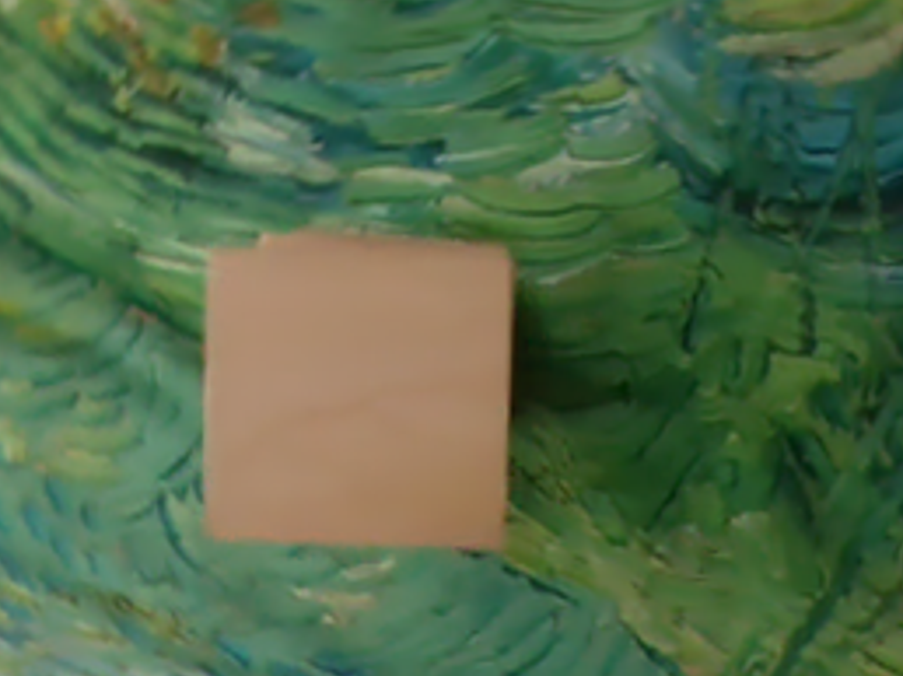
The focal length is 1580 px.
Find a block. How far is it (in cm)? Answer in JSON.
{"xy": [358, 323], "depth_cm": 30.9}
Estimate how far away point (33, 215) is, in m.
0.546
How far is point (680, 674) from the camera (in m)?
0.546
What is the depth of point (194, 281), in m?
0.545
